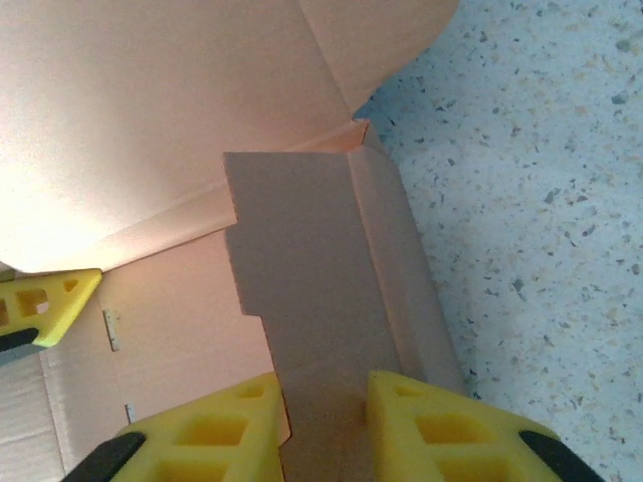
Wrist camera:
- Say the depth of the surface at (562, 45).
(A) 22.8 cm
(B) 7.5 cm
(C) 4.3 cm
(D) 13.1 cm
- D
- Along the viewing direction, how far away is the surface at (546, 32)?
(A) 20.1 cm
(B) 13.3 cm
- B
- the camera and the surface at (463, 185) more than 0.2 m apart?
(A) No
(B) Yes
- A
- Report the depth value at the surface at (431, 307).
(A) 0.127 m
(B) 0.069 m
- A
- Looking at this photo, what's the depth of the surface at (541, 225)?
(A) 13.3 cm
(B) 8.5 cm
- A
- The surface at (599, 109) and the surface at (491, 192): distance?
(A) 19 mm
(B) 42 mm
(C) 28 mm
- B
